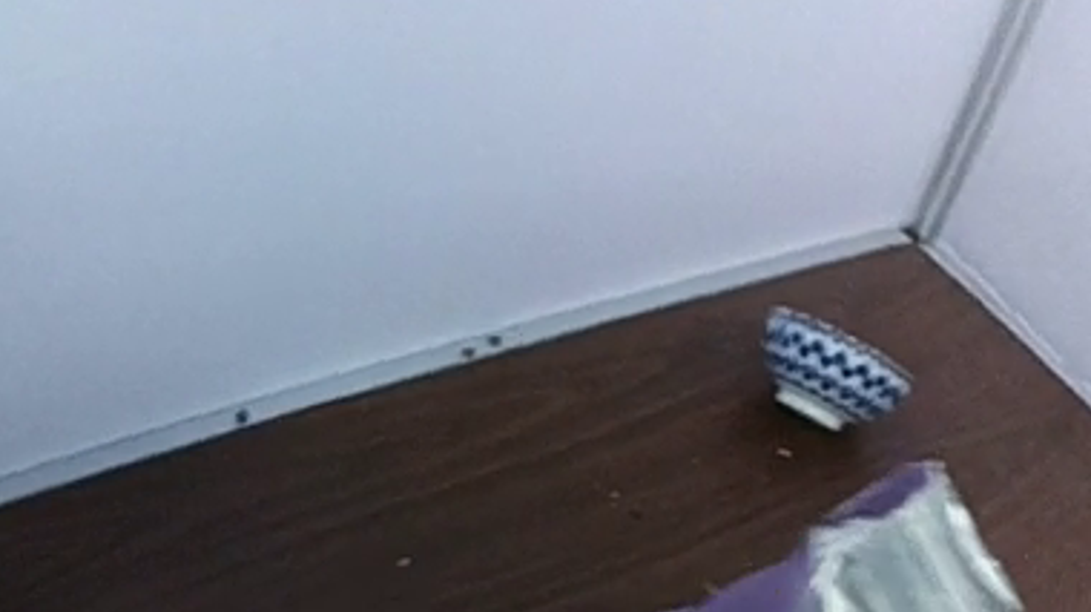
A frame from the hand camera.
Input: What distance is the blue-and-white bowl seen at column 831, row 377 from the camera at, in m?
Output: The depth is 0.626 meters.
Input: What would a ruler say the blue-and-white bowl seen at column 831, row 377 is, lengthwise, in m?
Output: Best guess, 0.100 meters.
